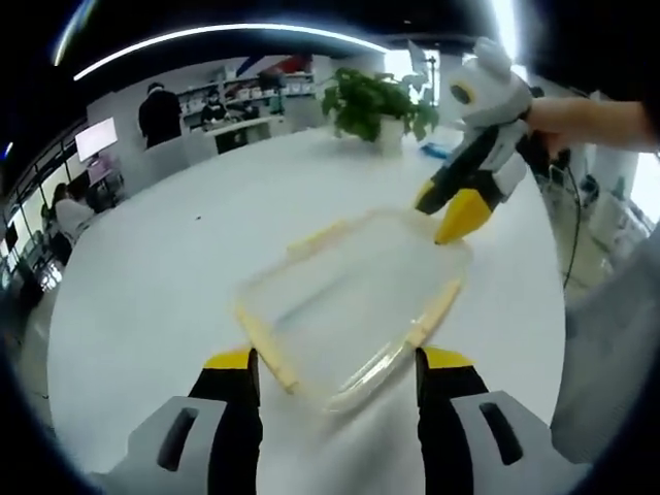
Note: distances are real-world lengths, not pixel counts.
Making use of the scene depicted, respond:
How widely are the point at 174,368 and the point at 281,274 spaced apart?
15.7cm

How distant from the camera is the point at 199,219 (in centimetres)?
35.8

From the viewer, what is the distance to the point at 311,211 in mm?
349

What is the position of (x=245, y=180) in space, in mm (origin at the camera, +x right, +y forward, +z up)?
(-224, 493, 165)

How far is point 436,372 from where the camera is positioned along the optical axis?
7.5cm

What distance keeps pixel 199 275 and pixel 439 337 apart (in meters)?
0.283

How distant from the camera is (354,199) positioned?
1.243 feet

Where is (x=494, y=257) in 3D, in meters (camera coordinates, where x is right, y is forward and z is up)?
(0.220, 0.245, -0.014)

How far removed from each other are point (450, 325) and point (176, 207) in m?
0.571

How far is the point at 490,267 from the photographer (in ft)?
0.758

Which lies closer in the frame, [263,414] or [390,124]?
[263,414]

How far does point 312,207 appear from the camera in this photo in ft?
1.183

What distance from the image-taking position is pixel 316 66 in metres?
4.116

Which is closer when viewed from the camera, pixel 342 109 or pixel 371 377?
pixel 371 377

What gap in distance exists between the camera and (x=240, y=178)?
20.05 inches

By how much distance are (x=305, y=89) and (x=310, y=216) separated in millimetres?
5551

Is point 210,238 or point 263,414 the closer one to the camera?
point 263,414

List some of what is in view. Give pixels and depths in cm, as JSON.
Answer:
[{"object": "white table", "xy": [155, 278], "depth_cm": 23.4}]
